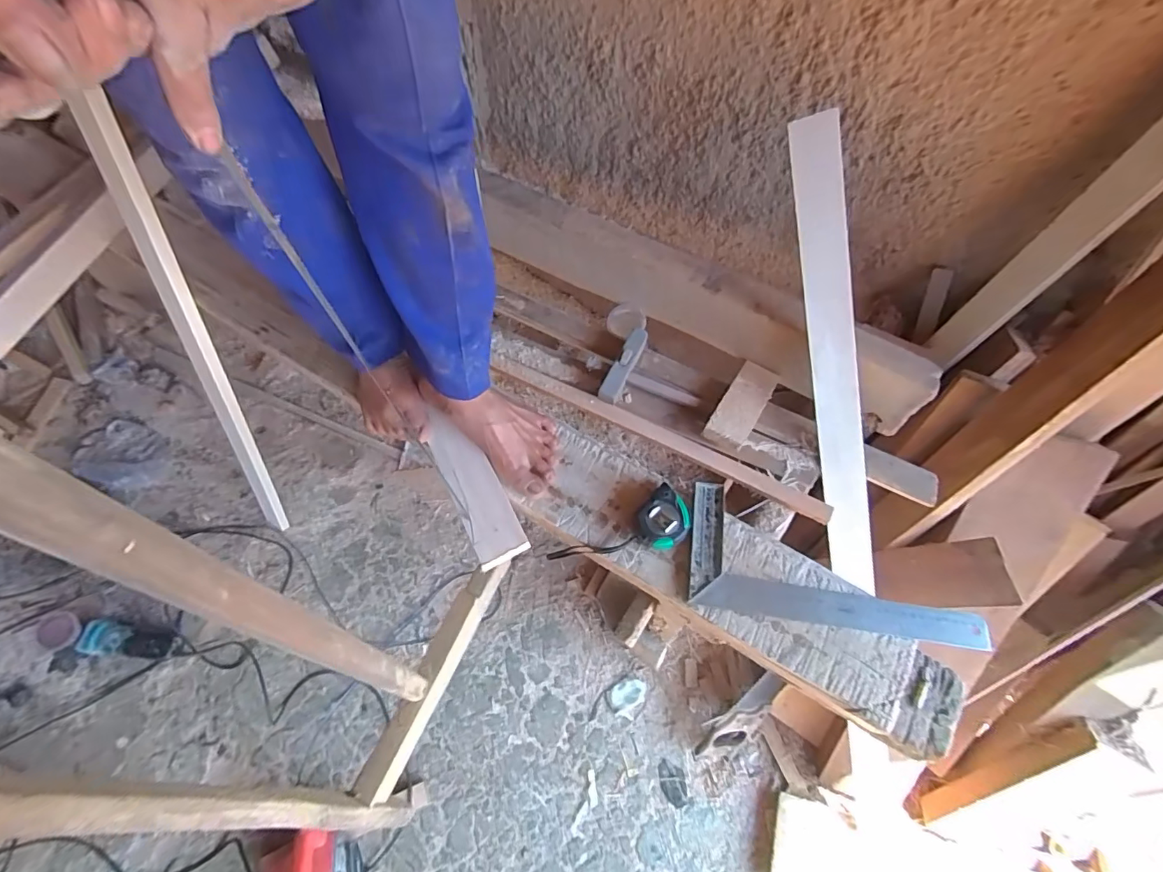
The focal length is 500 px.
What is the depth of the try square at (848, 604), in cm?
63.2
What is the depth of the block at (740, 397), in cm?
83.5
